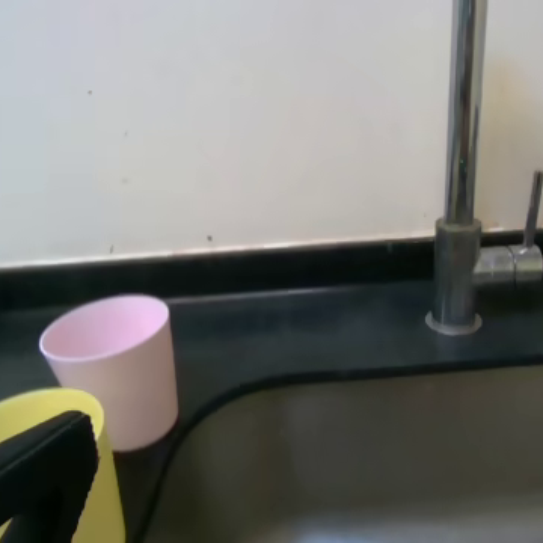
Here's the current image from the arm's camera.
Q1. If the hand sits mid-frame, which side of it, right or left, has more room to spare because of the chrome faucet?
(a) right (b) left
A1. (b)

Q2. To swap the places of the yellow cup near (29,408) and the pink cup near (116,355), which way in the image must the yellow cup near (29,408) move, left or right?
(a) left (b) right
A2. (b)

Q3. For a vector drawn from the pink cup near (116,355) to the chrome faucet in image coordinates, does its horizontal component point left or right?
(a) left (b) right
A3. (b)

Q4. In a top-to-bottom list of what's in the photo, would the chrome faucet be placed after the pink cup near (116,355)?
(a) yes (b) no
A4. (b)

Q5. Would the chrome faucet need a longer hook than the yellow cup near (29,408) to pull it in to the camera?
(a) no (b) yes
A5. (b)

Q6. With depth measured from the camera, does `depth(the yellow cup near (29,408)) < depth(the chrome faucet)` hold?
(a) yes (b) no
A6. (a)

